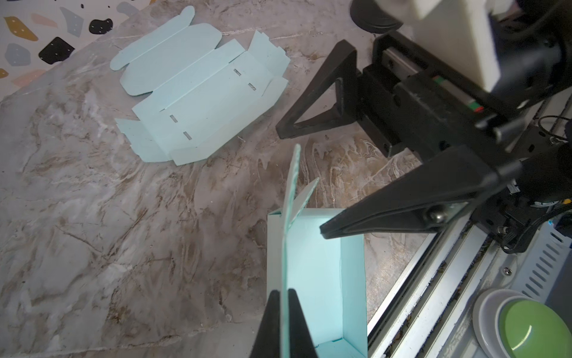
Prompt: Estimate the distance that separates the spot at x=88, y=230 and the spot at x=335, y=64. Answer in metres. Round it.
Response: Around 0.39 m, point to point.

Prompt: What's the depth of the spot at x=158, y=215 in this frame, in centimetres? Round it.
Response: Close to 31 cm.

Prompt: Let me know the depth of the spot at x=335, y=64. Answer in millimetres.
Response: Roughly 150 mm from the viewpoint.

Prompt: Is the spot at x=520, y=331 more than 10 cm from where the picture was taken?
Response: yes

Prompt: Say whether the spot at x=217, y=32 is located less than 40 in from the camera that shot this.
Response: yes

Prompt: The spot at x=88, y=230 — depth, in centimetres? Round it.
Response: Looks like 30 cm.

